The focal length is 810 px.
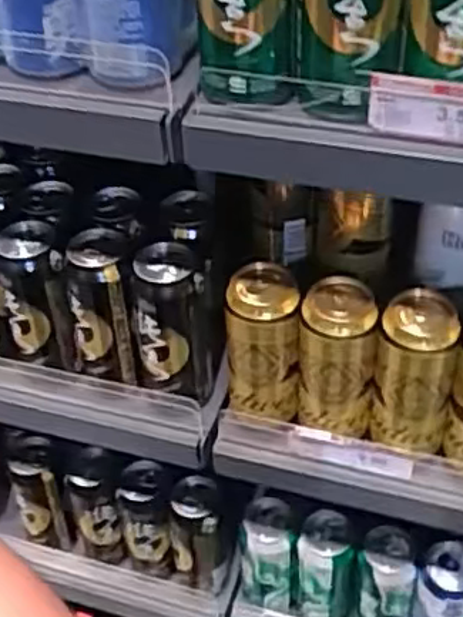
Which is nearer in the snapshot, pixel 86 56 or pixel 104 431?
pixel 86 56

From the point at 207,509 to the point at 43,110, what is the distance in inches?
21.55

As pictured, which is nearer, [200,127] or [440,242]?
[200,127]

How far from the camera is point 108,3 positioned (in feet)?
1.698

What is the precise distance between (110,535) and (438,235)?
593mm

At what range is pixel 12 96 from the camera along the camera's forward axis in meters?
0.568

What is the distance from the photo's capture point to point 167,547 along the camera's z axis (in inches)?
39.71

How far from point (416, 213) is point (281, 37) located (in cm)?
22.9

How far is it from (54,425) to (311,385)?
0.284m

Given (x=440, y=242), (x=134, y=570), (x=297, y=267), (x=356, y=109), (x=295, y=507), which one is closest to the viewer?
(x=356, y=109)

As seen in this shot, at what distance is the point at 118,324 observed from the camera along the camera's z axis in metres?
0.752

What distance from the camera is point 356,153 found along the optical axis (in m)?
0.499

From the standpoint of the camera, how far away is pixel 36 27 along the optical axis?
542 millimetres

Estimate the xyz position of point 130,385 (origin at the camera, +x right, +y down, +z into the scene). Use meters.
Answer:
(-0.096, 0.072, 0.787)

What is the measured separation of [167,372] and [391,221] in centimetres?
24.8

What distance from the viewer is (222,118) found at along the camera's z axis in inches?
20.82

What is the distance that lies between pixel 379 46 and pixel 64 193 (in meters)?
0.411

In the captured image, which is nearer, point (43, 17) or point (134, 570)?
point (43, 17)

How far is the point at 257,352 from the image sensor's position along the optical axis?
69.8 cm

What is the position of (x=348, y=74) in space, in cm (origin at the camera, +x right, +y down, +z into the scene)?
(7.1, -14.3, 48.5)

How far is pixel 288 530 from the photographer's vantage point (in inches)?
36.39

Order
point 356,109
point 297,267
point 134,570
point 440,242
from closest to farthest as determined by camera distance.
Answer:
point 356,109 < point 440,242 < point 297,267 < point 134,570

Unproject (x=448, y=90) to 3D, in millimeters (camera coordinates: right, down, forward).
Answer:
(127, -127, 463)
